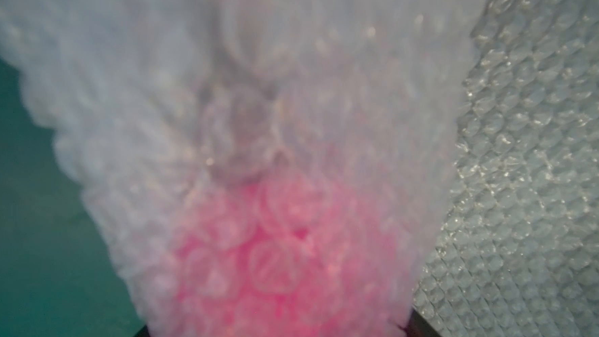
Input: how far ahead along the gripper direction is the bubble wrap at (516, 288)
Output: Approximately 2.0 cm
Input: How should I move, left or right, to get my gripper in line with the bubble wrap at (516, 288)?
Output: Right
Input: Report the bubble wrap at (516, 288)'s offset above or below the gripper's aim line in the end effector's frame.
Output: Down: 3.5 cm
